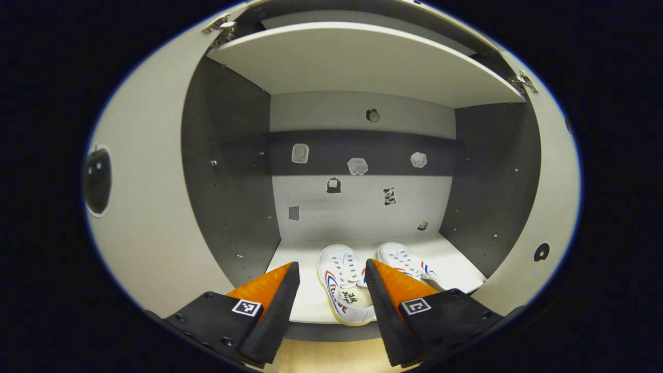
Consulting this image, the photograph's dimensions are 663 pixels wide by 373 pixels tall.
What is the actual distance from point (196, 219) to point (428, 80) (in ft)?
1.43

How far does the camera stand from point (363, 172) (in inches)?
15.47

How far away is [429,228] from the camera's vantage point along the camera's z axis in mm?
445

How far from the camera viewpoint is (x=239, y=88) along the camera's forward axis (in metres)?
0.20

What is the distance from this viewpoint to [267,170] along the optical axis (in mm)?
365

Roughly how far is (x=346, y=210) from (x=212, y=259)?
33.6 cm

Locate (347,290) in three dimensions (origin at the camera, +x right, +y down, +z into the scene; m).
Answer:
(0.028, 0.196, 0.230)

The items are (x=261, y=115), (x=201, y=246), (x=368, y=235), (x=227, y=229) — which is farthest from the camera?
(x=368, y=235)

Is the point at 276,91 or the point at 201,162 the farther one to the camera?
the point at 276,91

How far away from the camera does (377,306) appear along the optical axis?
3.34 inches

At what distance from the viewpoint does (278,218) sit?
16.89 inches

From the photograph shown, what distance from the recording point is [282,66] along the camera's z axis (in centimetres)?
19.6

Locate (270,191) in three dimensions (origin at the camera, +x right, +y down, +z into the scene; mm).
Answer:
(-149, 8, 389)

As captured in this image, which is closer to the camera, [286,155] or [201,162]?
[201,162]

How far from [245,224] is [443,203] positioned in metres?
0.52

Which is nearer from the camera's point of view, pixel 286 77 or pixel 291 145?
pixel 286 77

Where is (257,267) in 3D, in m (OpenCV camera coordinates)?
(-0.143, 0.175, 0.267)

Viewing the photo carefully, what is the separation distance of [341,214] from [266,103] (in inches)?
14.48

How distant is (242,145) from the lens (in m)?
0.25

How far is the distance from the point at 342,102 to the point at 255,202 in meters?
0.32

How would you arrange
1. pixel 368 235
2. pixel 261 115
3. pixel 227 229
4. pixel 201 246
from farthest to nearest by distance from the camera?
pixel 368 235, pixel 261 115, pixel 227 229, pixel 201 246

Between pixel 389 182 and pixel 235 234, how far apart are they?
14.24 inches

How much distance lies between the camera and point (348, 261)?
1.011ft
